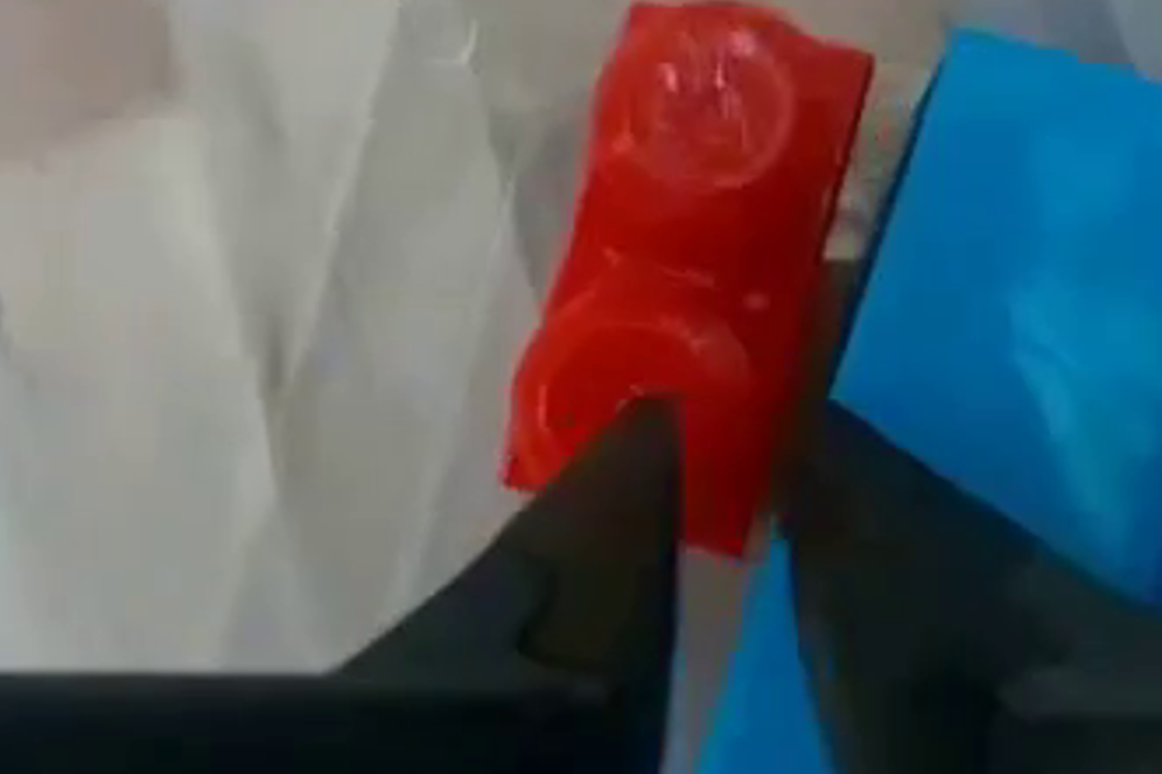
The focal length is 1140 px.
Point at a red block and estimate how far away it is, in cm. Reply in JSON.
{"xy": [687, 281], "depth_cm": 11.0}
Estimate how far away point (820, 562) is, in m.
0.088
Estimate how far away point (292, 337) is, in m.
0.163
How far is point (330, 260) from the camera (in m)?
0.163
